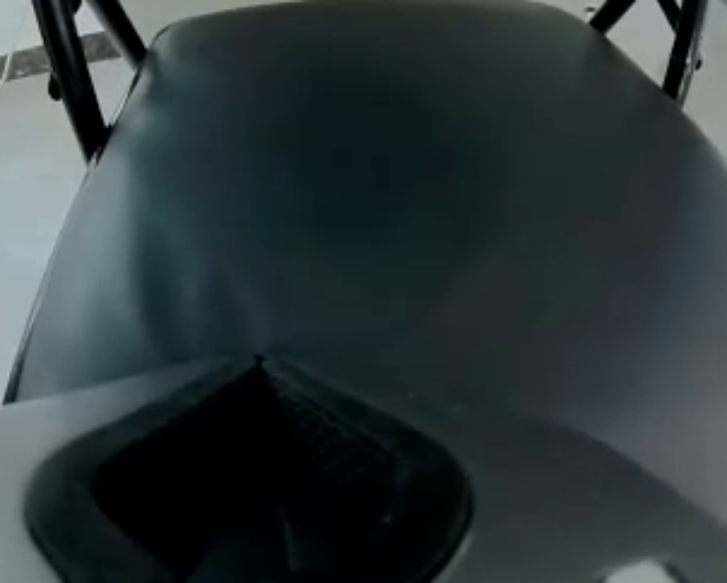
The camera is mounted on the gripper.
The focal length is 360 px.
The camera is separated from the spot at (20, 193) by 524 millimetres.
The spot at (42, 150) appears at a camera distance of 559 millimetres.
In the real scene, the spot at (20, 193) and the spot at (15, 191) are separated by 19 millimetres, point to point.
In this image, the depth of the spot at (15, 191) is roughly 523 millimetres.
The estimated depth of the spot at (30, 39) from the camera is 513 millimetres.
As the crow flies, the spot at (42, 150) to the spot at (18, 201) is 138 millimetres.
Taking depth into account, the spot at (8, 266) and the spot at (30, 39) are 622 millimetres apart.
